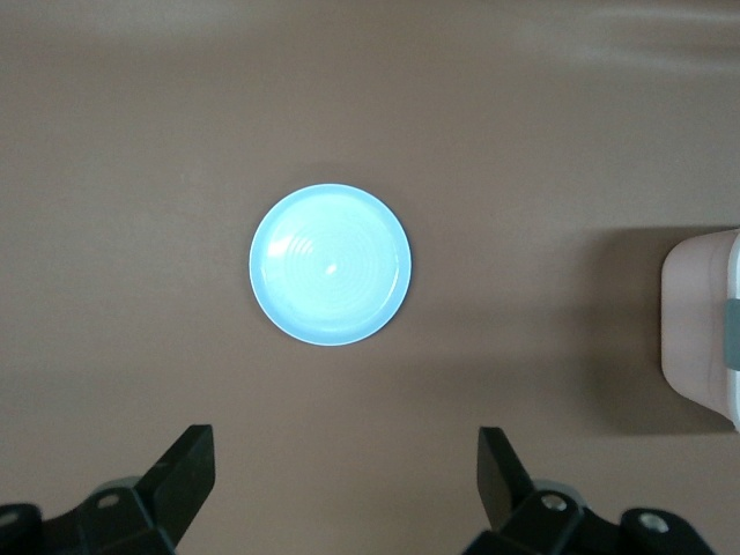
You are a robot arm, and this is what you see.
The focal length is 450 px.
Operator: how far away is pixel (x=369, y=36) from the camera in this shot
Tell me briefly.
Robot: The camera sees pixel (x=369, y=36) at a depth of 0.526 m.
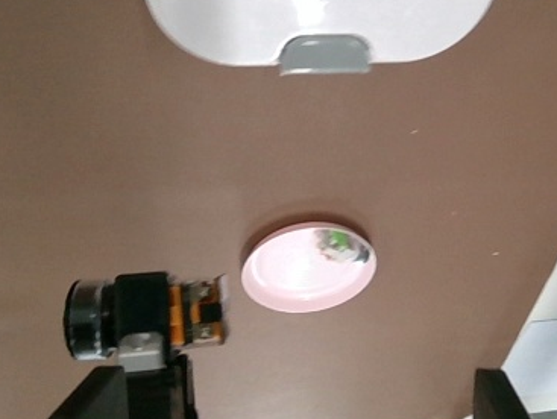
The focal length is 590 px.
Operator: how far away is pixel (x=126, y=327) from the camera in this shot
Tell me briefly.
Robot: The camera sees pixel (x=126, y=327) at a depth of 0.377 m.
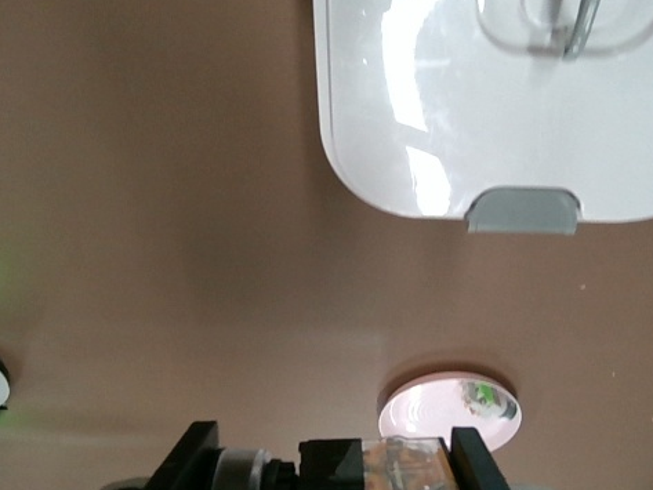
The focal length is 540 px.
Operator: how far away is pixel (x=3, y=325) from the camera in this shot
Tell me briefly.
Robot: The camera sees pixel (x=3, y=325) at a depth of 0.628 m.
